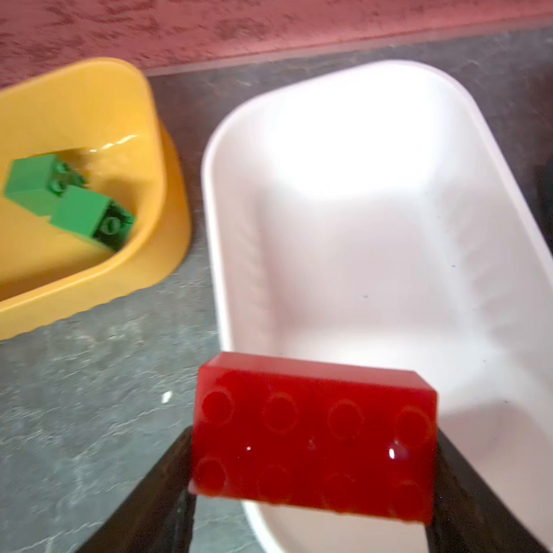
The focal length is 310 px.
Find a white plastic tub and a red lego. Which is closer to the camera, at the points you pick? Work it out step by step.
White plastic tub: pixel (381, 257), depth ≈ 22.3 cm
Red lego: pixel (310, 434), depth ≈ 7.6 cm
Comparison: 7.6 < 22.3
Answer: red lego
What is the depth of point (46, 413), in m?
0.22
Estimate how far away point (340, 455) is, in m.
0.07
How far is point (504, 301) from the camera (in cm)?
18.0
